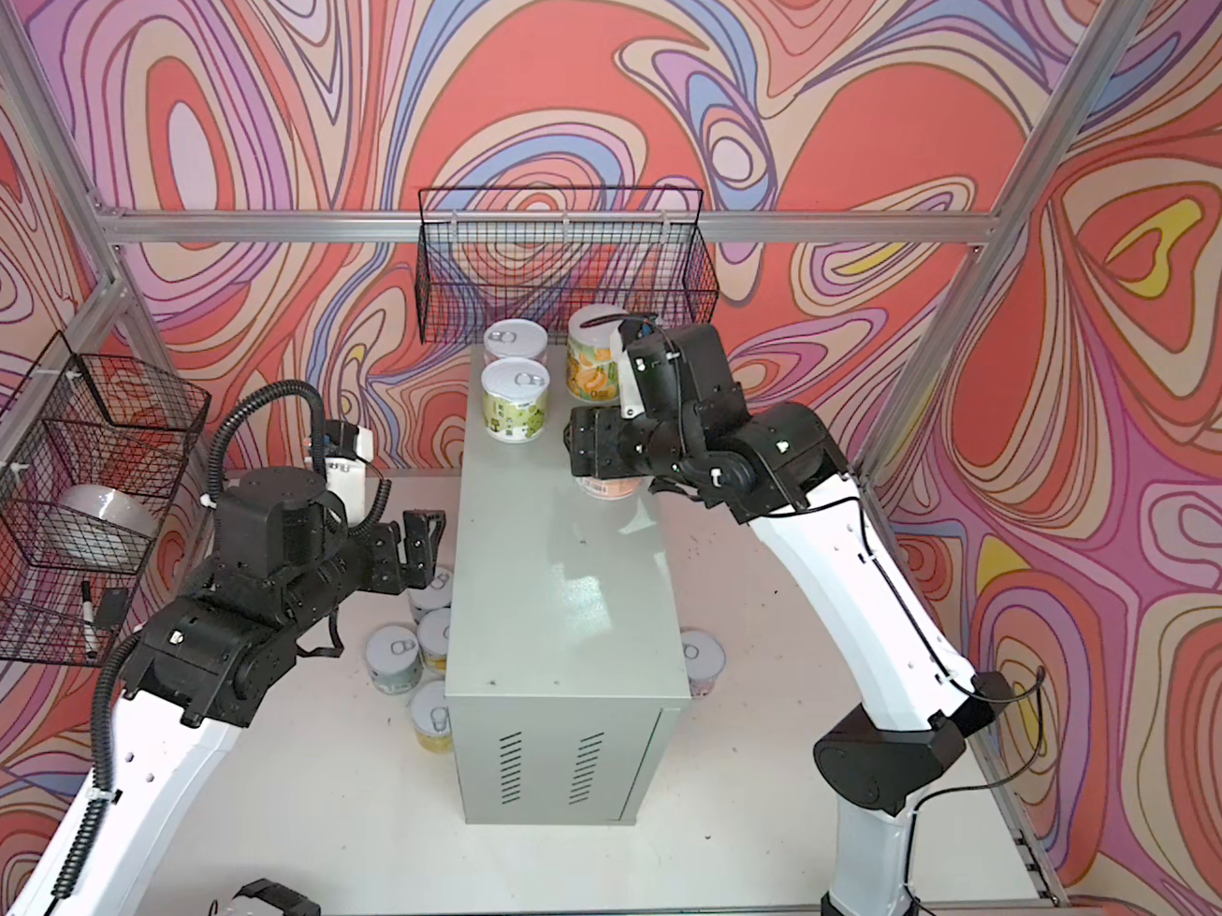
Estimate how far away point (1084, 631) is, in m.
0.803
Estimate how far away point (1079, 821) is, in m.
0.829
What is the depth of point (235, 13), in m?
0.762
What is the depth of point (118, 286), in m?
0.941
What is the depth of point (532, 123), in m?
0.858
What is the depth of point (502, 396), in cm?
74.0
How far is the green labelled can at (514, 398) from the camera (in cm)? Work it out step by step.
Actual size ~ 10.0 cm
Edge pixels: (514, 354), (514, 442)
Size in pixels = 442 - 354 = 88 px
Focal length ~ 690 px
Depth = focal length * actual size / size in pixels = 690 * 10.0 / 88 = 78.4 cm
